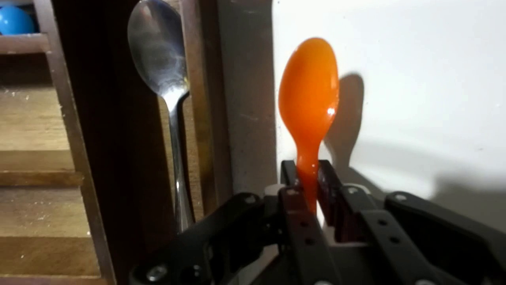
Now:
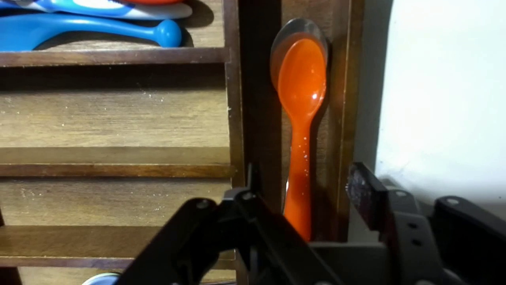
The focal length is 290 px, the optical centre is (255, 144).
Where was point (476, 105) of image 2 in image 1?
[381, 98]
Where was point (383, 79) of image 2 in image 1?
[272, 70]
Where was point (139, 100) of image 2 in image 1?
[3, 98]
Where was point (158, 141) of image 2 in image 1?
[30, 144]
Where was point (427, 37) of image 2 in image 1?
[317, 19]
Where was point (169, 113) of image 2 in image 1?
[37, 112]
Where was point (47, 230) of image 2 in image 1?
out of view
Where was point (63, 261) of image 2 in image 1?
out of view
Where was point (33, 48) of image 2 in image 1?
out of view
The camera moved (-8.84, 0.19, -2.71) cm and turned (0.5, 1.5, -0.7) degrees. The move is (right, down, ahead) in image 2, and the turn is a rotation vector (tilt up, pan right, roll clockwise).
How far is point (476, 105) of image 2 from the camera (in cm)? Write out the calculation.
In image 1: (381, 98)
Lens distortion: small
Without the rotation = (381, 98) rotated by (-0.5, -1.5, 0.7) degrees = (372, 103)
Disparity in x = 372 - 476 = -104 px
Pixels from centre = 372 - 255 = 117 px
Depth = (focal length * move right - pixels from centre * move ahead) / disparity = (290 * (-8.84) - 117 * (-2.71)) / (-104) = (-2563.6 - (-317.07)) / (-104) = -2246.53 / (-104) = 21.6 cm
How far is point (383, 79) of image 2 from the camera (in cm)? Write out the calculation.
In image 1: (272, 70)
Lens distortion: small
Without the rotation = (272, 70) rotated by (-0.5, -1.5, 0.7) degrees = (265, 73)
Disparity in x = 265 - 383 = -118 px
Pixels from centre = 265 - 255 = 10 px
Depth = (focal length * move right - pixels from centre * move ahead) / disparity = (290 * (-8.84) - 10 * (-2.71)) / (-118) = (-2563.6 - (-27.1)) / (-118) = -2536.5 / (-118) = 21.5 cm
